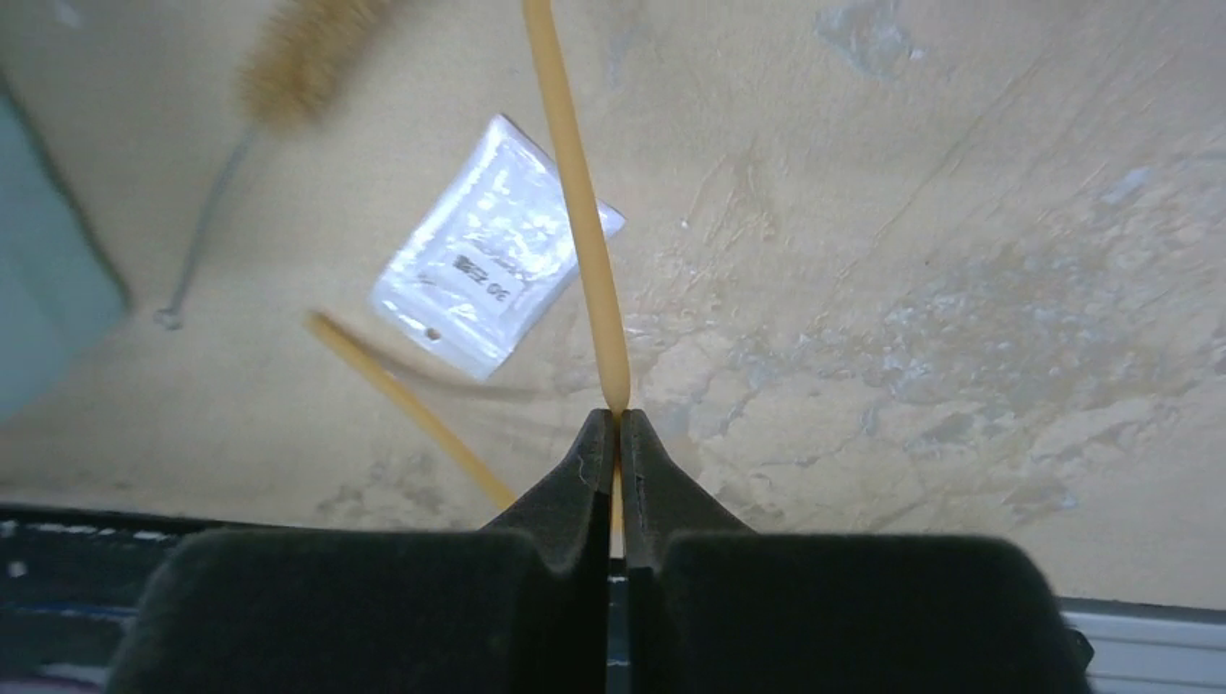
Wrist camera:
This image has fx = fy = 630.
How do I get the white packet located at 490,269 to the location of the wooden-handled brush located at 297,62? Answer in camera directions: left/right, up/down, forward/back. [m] left 0.058 m, up 0.065 m and back 0.037 m
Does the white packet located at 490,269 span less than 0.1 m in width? yep
